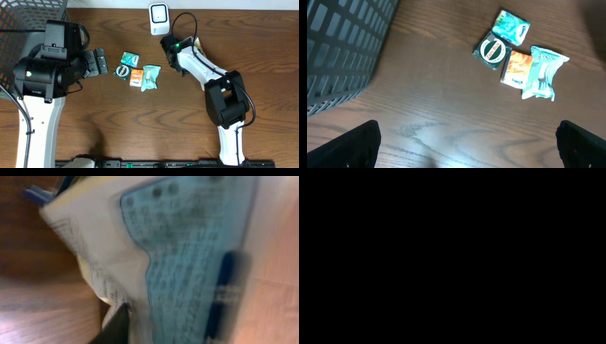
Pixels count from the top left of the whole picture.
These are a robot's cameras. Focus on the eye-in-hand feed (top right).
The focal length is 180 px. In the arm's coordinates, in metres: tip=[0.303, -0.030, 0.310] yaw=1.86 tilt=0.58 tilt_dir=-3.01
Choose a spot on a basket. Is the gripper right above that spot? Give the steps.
Basket: at (341, 38)
Going straight down, the gripper lands at: (451, 97)
Gap right in the image ≈ -0.138 m
Gap up in the image ≈ 0.080 m
Image right, in the arm's axes = (cos(yaw), sin(yaw)) = (cos(1.86), sin(1.86)) = (-0.285, 0.958)
Image up, in the arm's axes = (-sin(yaw), cos(yaw)) = (-0.958, -0.285)
Move = gap right × image right + gap up × image up = -0.138 × (-0.285, 0.958) + 0.080 × (-0.958, -0.285) = (-0.037, -0.155) m
Target = tip + move = (0.303, -0.030) + (-0.037, -0.155) = (0.266, -0.185) m
Distance to move = √((-0.037)² + (-0.155)²) = 0.159 m
Lined up (within 0.02 m)? 0.159 ≥ 0.02, so no
